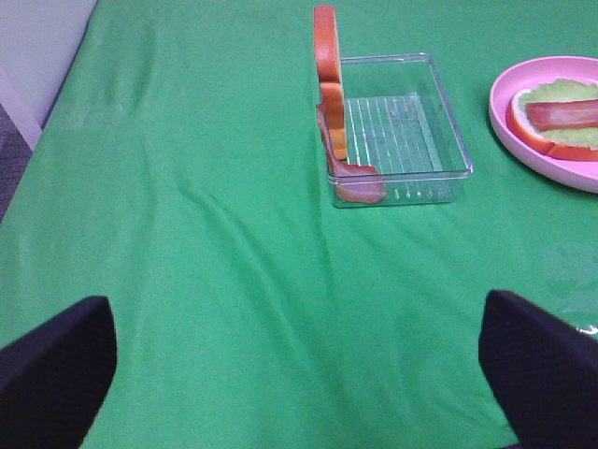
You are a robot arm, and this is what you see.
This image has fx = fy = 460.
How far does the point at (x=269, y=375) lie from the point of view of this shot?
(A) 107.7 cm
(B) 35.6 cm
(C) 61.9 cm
B
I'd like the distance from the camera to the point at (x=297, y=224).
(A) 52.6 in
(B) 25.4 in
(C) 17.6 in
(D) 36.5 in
C
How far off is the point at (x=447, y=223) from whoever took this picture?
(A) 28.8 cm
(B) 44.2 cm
B
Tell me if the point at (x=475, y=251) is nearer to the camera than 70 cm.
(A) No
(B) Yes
B
